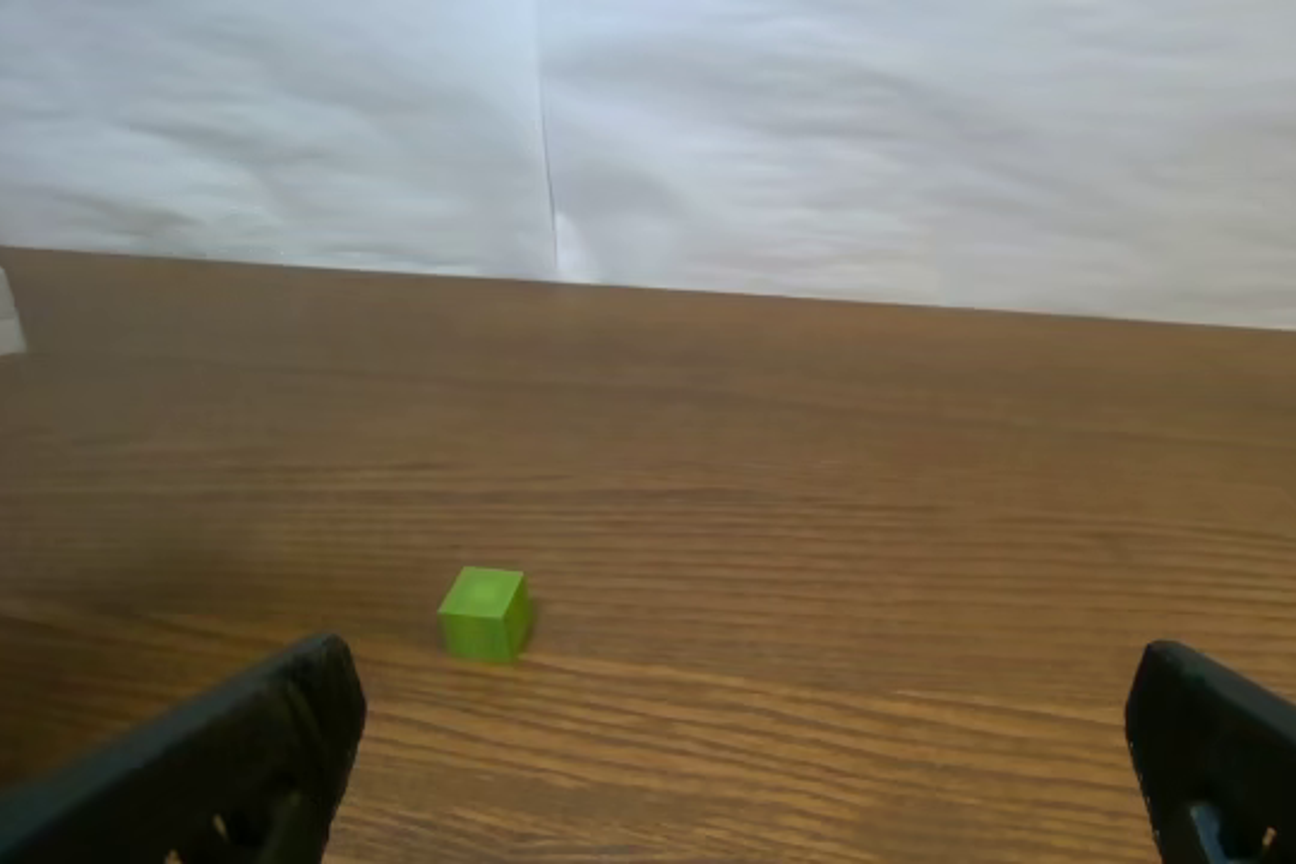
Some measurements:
* **the green cube seen at (486,610) measured width (centimeters):** 3
* **the green cube seen at (486,610) camera distance (centimeters):** 31
